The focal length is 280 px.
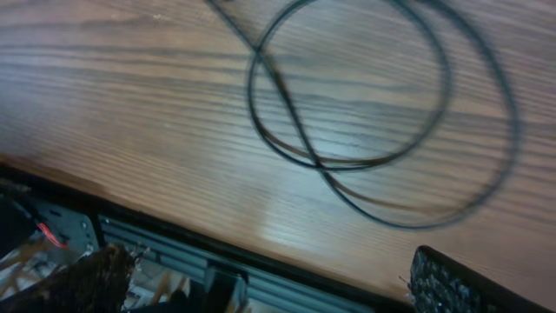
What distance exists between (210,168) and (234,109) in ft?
0.216

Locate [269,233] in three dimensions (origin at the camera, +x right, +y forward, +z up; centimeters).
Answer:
(-0.6, 27.4, -7.6)

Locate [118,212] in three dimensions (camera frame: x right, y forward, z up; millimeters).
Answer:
(-174, 310, -64)

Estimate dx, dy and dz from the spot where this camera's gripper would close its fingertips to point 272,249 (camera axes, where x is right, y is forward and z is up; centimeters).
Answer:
(-0.3, 19.3, -6.2)

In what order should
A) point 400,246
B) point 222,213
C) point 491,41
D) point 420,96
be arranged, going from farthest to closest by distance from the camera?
point 222,213
point 400,246
point 420,96
point 491,41

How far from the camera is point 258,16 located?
169 mm

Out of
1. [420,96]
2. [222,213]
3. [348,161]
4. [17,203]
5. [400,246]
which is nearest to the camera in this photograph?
[420,96]

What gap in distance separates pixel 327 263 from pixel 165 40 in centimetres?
23.9

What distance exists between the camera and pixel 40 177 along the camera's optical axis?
0.325m

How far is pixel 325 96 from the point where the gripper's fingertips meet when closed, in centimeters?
12.1

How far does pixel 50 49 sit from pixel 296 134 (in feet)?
0.677

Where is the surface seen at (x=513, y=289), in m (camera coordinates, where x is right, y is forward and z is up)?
(0.199, 0.233, -0.113)

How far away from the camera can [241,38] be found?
179 millimetres

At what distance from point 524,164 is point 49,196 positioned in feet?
1.376

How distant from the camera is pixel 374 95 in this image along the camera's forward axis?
17.7 cm

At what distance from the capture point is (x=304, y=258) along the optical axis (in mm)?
281

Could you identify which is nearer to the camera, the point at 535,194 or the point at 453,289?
the point at 453,289

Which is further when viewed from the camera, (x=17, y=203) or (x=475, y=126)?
(x=17, y=203)

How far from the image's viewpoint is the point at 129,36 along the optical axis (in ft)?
0.650

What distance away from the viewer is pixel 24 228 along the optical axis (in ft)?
1.006

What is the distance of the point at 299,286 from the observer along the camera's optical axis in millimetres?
285

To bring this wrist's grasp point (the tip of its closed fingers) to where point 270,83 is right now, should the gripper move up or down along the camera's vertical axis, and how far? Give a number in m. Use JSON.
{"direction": "up", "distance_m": 0.083}

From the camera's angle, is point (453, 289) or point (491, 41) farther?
point (491, 41)

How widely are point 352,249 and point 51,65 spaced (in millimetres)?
302

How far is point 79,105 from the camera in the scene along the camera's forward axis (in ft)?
0.810

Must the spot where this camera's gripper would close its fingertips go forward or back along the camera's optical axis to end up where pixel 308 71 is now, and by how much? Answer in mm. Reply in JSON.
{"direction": "forward", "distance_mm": 85}

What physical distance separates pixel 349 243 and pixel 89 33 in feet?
0.882
